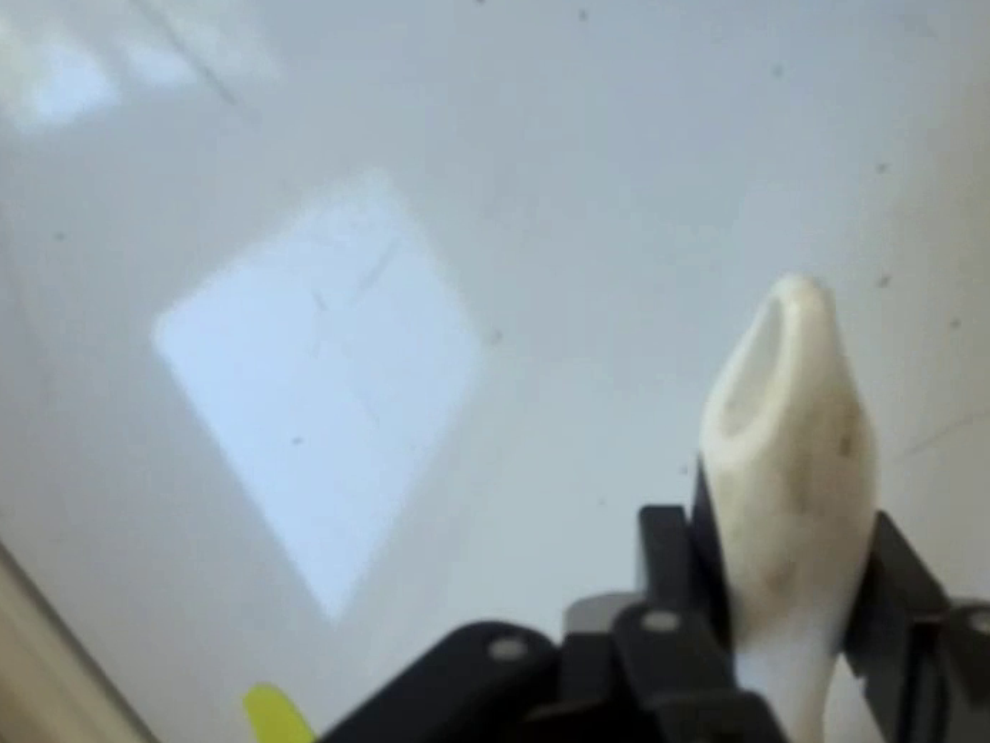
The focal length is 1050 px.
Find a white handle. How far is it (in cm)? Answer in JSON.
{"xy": [786, 432], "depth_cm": 15.1}
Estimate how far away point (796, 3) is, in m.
0.168
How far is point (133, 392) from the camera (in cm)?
23.6
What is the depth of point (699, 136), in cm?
18.1
